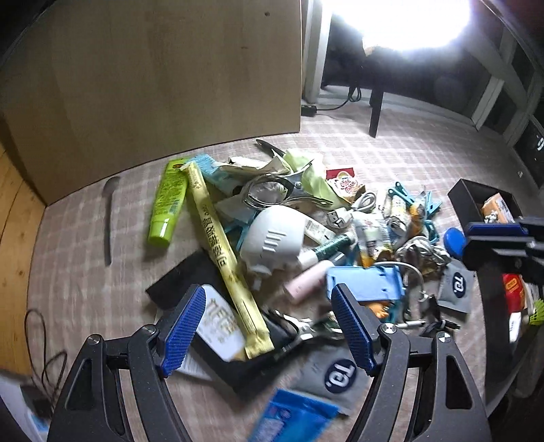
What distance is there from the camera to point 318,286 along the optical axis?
0.186 m

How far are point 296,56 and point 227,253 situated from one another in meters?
0.274

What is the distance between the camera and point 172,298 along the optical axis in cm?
17.2

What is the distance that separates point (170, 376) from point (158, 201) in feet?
0.656

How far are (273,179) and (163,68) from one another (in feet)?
0.701

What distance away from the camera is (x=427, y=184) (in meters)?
0.277

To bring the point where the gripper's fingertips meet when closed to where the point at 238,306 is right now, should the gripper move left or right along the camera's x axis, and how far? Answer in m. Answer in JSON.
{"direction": "left", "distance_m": 0.025}

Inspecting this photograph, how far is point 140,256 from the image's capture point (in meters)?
0.209

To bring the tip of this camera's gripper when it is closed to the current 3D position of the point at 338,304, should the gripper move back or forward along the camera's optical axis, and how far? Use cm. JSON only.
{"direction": "back", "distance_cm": 3.3}

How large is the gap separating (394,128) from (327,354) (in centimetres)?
43.9

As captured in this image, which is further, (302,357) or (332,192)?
(332,192)

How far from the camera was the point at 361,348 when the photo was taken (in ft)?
0.220

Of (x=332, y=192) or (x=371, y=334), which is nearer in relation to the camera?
(x=371, y=334)

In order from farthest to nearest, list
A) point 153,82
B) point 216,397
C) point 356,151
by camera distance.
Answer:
point 356,151, point 153,82, point 216,397

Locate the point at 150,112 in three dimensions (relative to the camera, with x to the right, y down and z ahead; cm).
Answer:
(-16.6, -16.5, 22.5)

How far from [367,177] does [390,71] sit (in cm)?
38.1

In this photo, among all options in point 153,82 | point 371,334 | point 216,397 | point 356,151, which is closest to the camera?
point 371,334

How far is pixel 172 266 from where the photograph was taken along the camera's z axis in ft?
0.672

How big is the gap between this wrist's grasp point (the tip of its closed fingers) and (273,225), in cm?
5.6

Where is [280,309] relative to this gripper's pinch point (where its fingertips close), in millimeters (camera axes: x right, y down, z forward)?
(11, 41, 58)

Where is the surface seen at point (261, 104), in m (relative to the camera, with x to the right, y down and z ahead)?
(-0.011, -0.182, 0.265)

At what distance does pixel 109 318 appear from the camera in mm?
170

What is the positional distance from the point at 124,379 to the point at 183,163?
0.292 m

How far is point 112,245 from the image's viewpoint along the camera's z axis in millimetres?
214

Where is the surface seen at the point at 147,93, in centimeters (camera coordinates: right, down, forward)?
(-16.5, -18.4, 20.2)

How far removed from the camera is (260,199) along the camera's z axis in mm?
217
